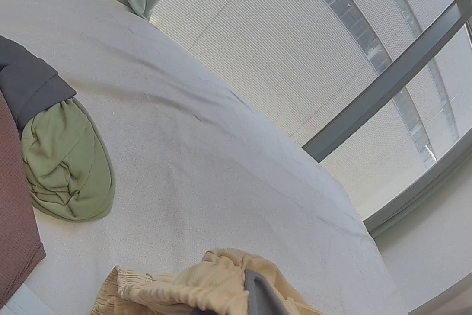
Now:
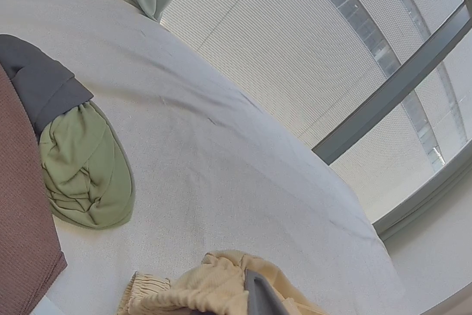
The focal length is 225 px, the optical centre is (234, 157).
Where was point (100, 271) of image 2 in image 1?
[78, 262]
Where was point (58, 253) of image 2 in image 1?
[37, 243]
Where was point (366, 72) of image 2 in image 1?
[359, 70]
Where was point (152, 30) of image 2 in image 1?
[140, 27]
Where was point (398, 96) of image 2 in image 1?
[388, 93]
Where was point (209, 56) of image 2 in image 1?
[199, 53]
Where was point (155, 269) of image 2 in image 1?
[133, 261]
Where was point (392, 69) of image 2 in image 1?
[384, 67]
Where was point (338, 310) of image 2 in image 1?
[323, 306]
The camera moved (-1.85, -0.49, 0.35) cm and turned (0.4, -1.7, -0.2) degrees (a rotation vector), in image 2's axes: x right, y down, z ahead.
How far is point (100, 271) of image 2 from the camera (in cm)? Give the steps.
Same point in image 1: (78, 262)
Lens distortion: too large to triangulate
Depth ≈ 16.6 cm
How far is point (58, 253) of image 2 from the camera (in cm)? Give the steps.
Same point in image 1: (37, 243)
Lens distortion: too large to triangulate
Depth ≈ 14.1 cm
